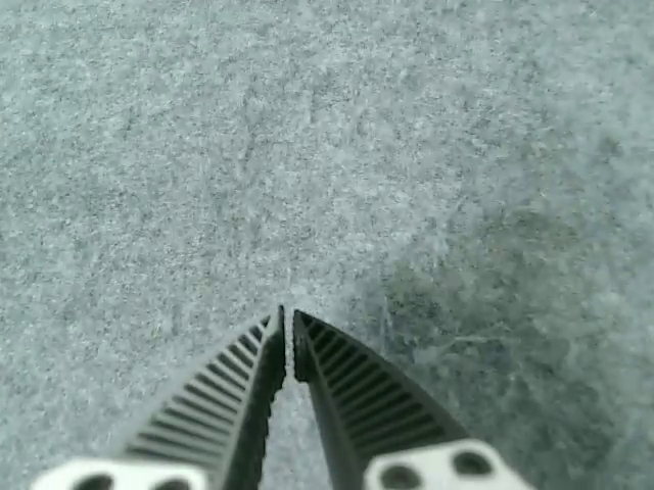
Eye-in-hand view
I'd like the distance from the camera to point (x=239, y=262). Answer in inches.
Around 8.1 inches.
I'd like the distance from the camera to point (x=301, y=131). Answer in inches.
Around 8.9 inches.
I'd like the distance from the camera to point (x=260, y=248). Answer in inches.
Around 8.2 inches.
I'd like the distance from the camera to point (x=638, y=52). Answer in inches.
Around 8.4 inches.
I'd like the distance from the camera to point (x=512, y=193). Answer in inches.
Around 7.9 inches.
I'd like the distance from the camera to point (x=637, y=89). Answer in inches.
Around 8.2 inches.
